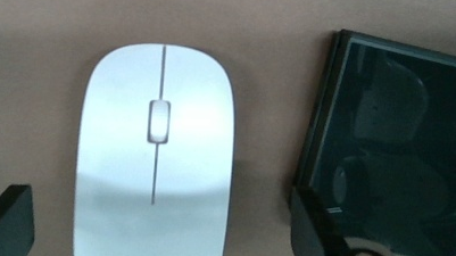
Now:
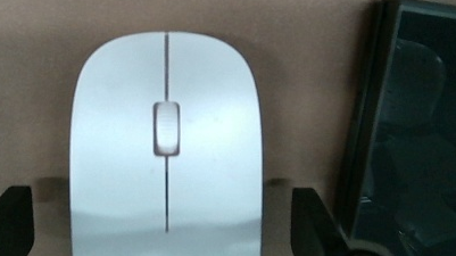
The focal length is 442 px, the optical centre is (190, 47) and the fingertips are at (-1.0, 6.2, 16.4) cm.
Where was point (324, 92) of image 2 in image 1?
[288, 103]
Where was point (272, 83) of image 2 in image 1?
[246, 92]
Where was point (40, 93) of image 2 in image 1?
[56, 86]
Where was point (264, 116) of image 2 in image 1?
[237, 119]
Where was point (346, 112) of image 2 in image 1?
[304, 121]
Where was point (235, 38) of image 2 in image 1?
[219, 53]
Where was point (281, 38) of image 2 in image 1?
[256, 56]
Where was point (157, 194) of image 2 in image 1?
[147, 174]
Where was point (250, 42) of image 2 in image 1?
[231, 58]
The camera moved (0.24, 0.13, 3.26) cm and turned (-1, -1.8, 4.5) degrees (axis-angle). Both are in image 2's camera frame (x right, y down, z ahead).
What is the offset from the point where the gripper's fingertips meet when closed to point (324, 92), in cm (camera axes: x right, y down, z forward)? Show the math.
Match in image 1: (288, 103)
Lens distortion: small
With the camera's turn undone = (288, 103) rotated by (1, 1.8, -4.5) degrees = (306, 87)
Disparity in x = 306 - 324 = -18 px
Pixels from centre = 306 - 190 = 116 px
Depth = (focal length * move right - pixels from centre * move ahead) / disparity = (442 * 0.24 - 116 * 3.26) / (-18) = (106.08 - 378.16) / (-18) = -272.08 / (-18) = 15.1 cm
Right of the camera = (x - centre x) * depth / focal length = (324 - 190) * 15.1 / 442 = 4.6 cm
Down from the camera = (y - centre y) * depth / focal length = (92 - 47) * 15.1 / 442 = 1.5 cm
From the fingertips = (right, down, depth) - fingertips = (4.6, 1.5, 15.1) - (-1.0, 6.2, 16.4) = (5.6, -4.7, -1.3) cm
Between the fingers? no
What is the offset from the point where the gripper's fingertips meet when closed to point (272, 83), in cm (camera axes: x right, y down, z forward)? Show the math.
Match in image 1: (246, 92)
Lens distortion: small
With the camera's turn undone = (246, 92) rotated by (1, 1.8, -4.5) degrees = (263, 79)
Disparity in x = 263 - 272 = -9 px, too small to triangulate
Depth by eye: about 14.7 cm
Right of the camera = (x - centre x) * depth / focal length = (272 - 190) * 14.7 / 442 = 2.7 cm
Down from the camera = (y - centre y) * depth / focal length = (83 - 47) * 14.7 / 442 = 1.2 cm
From the fingertips = (right, down, depth) - fingertips = (2.7, 1.2, 14.7) - (-1.0, 6.2, 16.4) = (3.7, -5.0, -1.7) cm
Between the fingers? no
